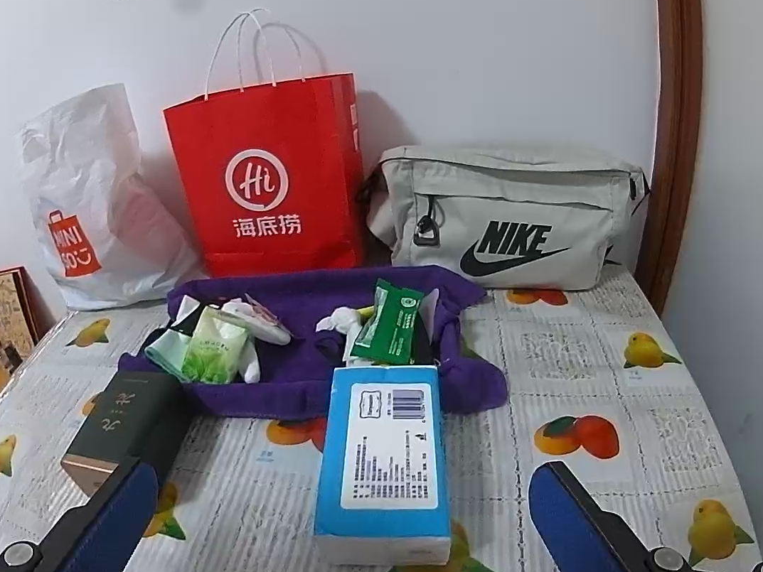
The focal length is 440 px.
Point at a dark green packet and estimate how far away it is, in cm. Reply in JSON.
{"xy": [392, 326], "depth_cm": 44.0}
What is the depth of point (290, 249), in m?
0.58
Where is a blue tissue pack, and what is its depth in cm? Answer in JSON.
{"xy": [383, 465], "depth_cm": 29.4}
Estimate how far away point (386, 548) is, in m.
0.26
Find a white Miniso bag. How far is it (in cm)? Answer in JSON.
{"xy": [87, 209], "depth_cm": 48.8}
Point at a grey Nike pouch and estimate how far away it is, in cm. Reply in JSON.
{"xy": [506, 216], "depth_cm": 49.2}
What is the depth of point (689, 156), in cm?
46.9
